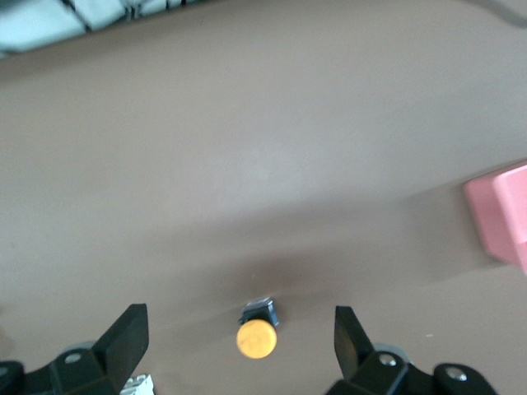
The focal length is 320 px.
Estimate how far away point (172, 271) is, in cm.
39.6
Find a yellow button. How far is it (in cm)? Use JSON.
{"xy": [257, 333], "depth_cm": 31.2}
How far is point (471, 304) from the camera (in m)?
0.382
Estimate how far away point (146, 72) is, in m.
0.395
